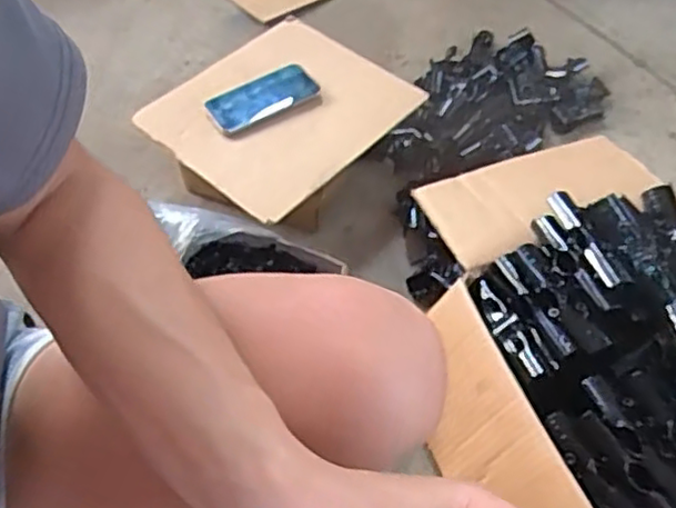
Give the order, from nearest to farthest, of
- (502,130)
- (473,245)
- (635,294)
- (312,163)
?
1. (635,294)
2. (473,245)
3. (312,163)
4. (502,130)

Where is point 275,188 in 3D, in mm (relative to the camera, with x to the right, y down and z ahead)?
(-75, -79, 872)

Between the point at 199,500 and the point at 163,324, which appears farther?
the point at 163,324

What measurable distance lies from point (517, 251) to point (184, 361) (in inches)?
19.01

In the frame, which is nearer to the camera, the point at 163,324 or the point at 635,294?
the point at 163,324

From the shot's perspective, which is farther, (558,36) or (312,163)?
(558,36)

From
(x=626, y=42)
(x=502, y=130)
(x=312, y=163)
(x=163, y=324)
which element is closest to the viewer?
(x=163, y=324)

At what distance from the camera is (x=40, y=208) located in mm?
382

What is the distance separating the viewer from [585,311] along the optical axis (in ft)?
2.27

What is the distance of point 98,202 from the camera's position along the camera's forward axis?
38.4cm

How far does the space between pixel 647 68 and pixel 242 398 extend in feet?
3.54

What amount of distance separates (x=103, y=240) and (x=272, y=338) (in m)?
0.10

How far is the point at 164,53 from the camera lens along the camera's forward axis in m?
1.21

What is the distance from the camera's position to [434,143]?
40.01 inches

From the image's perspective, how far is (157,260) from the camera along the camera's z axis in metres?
0.38

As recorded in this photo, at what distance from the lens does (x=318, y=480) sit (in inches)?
11.58

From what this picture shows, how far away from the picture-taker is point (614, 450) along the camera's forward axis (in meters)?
0.64

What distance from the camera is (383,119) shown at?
3.164 ft

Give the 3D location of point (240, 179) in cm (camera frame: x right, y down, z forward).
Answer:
(-11.8, -9.0, 87.2)

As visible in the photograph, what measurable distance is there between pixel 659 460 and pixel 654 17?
0.88m

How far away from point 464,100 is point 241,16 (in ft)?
1.48

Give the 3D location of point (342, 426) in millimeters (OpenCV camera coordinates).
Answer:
(2, 85, 357)

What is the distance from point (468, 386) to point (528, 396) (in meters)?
0.06
